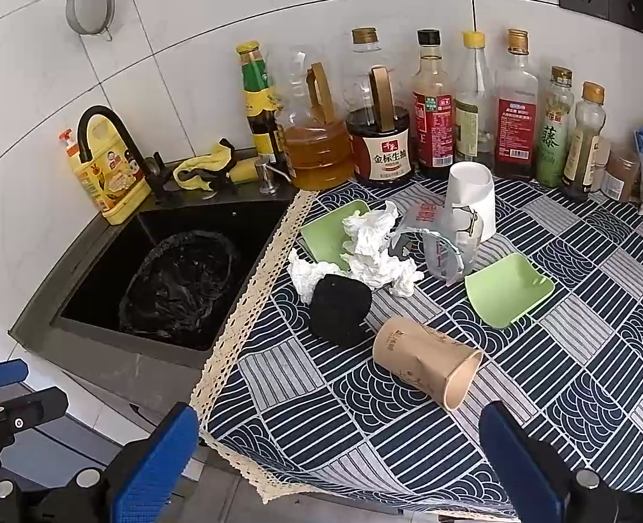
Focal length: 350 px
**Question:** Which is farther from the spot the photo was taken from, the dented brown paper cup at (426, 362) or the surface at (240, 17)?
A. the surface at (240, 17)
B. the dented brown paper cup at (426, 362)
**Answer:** A.

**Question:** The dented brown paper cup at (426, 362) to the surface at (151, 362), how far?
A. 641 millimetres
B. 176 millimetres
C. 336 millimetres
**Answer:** C.

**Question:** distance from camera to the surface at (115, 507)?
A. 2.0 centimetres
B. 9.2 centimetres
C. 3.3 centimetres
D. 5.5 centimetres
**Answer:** D.

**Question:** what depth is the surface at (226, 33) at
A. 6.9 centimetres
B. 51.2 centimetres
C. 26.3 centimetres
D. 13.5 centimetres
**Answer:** B.

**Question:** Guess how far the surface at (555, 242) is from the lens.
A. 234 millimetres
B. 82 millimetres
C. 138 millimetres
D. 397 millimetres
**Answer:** D.

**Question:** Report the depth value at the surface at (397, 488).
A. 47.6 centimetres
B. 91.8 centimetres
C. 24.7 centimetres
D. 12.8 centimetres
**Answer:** C.

